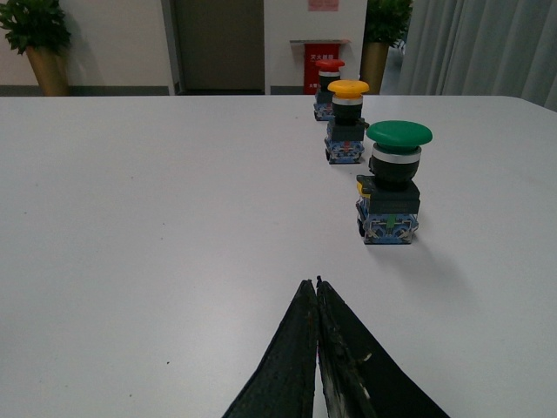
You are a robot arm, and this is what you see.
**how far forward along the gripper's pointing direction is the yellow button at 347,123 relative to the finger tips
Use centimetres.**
25.9

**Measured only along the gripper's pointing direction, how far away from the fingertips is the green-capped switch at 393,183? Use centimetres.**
12.3

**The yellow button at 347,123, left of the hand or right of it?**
right

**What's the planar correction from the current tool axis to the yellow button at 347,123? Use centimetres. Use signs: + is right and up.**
5.8, -2.3

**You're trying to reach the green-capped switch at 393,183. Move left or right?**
right

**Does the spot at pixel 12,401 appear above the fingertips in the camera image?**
no

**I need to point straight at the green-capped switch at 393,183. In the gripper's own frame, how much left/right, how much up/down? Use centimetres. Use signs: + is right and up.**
6.4, -2.3

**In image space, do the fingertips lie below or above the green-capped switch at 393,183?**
below

